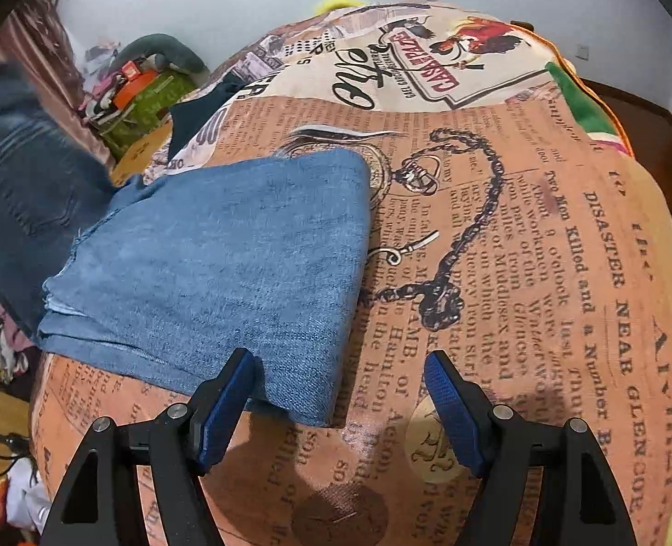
Prompt: distance from camera to the dark garment at x=199, y=113? (in cm) No need to be exact. Just the number. (Use can't see it if it's out of view.)
Response: 47

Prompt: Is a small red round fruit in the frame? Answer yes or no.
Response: No.

Prompt: Estimate how far from the lens the pants at x=218, y=265 is. (in cm) No need to be exact. Just the number. (Use can't see it if it's out of view.)
Response: 15

Prompt: Point to the newspaper-print bedspread, then give the depth in cm. (Use can't see it if it's out of view.)
Response: x=530, y=256, 12 cm

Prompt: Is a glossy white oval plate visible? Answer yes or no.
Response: No.

